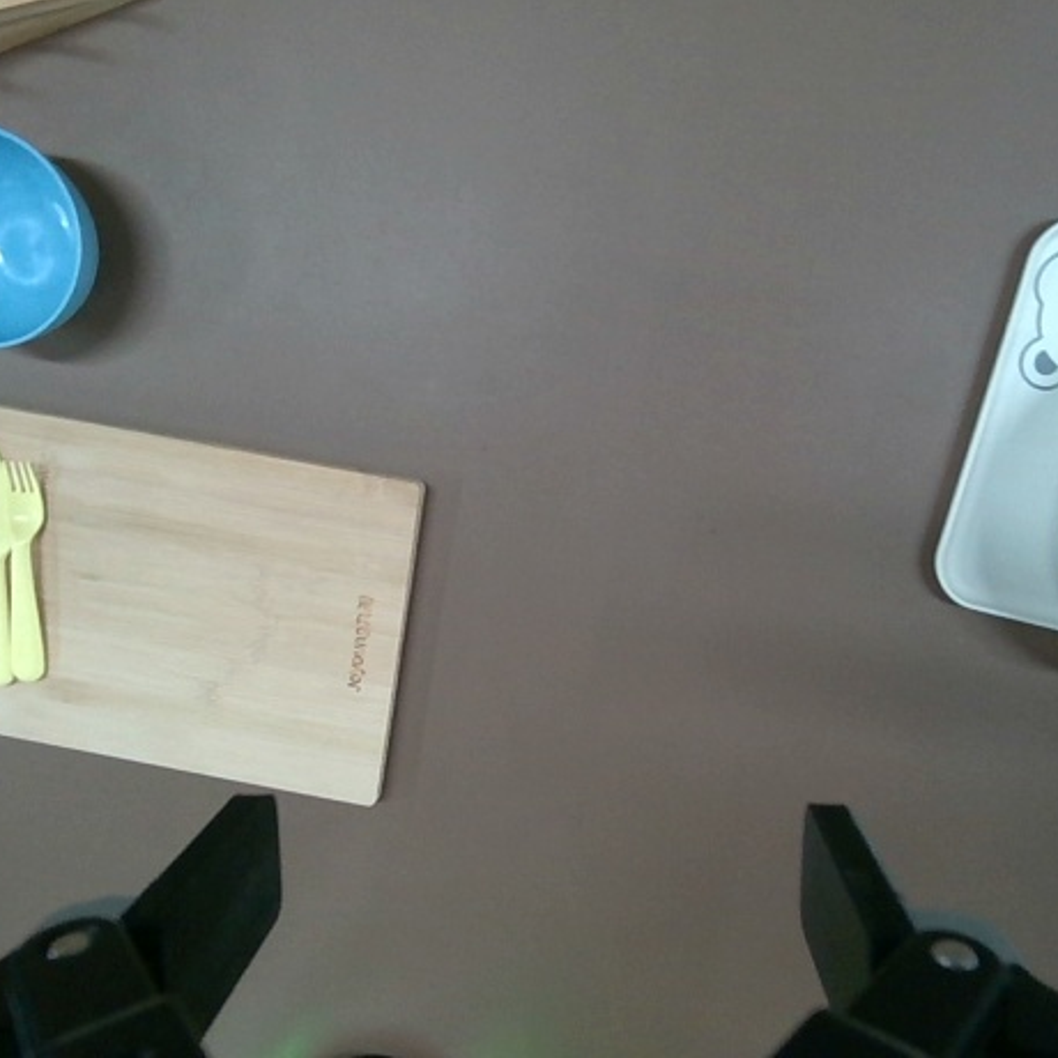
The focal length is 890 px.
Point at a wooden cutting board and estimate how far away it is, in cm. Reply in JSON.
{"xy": [226, 587], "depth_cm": 62.1}
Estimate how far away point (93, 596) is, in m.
0.626
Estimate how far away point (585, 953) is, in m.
0.667
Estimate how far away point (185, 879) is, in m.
0.120
